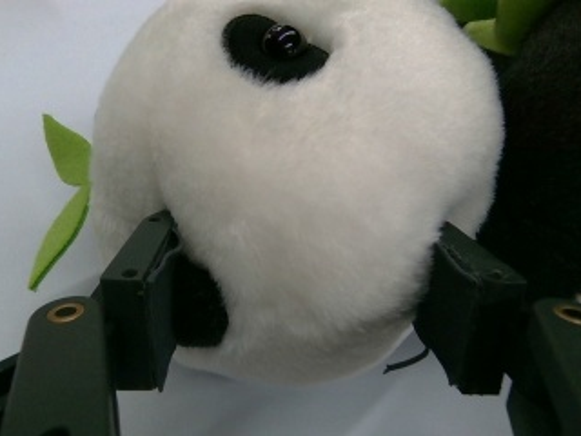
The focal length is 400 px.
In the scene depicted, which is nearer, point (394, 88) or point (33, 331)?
point (33, 331)

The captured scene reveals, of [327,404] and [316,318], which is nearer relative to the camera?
[316,318]

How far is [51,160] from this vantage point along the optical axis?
16.8cm

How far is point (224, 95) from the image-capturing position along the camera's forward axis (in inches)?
3.82

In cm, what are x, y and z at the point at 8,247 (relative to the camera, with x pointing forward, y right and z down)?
(14.0, -10.7, 1.1)

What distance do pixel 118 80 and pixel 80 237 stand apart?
8.6cm

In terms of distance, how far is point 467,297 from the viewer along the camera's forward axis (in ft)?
0.23

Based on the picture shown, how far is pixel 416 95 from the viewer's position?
95mm

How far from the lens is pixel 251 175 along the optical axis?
92 mm

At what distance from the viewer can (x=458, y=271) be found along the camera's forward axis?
75 mm

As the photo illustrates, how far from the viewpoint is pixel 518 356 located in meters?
0.07

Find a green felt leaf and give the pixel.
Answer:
(64, 231)

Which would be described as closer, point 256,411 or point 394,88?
point 394,88

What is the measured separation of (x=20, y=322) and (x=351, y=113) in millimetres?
127

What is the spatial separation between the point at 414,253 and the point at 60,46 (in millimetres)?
228

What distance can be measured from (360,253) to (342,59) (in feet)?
0.14

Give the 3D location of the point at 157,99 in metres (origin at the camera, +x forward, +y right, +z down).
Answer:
(0.098, -0.034, -0.030)

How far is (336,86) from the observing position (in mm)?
96
